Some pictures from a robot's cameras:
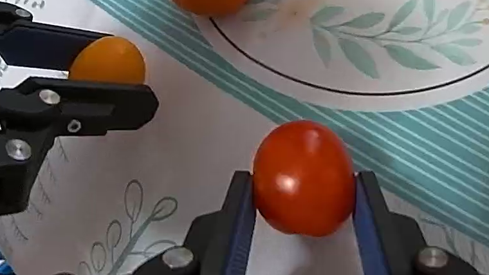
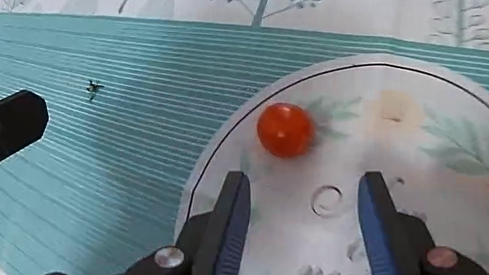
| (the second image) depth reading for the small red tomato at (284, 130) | 7.5 inches. |
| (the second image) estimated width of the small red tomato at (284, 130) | 1.2 inches. |
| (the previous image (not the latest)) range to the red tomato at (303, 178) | 4.3 inches. |
